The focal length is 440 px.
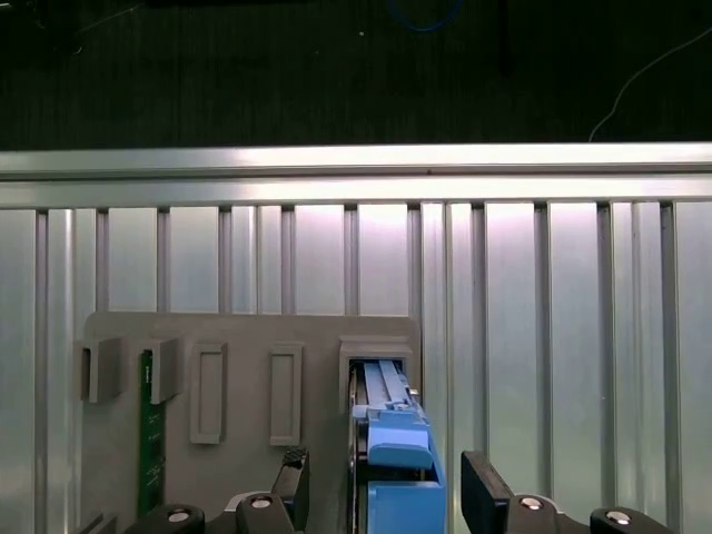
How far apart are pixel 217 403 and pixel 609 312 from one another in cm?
24.7

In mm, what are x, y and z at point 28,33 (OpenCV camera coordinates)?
(-829, -602, 1102)

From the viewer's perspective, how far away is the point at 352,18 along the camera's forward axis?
1.10m

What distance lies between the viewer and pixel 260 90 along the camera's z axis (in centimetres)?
109.9

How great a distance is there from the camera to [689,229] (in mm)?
274

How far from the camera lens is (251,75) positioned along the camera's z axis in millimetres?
1099

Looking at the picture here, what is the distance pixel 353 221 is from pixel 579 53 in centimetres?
112.9

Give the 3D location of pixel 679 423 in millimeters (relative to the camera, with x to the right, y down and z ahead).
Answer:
(201, 94, 272)

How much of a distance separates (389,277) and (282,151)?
10.4cm

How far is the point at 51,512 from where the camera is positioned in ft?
0.90

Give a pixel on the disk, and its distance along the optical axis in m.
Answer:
(395, 444), 0.119 m

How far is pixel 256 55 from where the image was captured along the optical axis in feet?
3.60

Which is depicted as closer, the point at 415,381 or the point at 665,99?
the point at 415,381

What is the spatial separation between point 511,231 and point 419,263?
0.198 feet

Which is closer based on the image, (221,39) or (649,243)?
(649,243)

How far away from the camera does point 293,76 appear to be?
43.25 inches

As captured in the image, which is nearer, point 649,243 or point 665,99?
point 649,243

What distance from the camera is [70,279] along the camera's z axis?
27.6cm
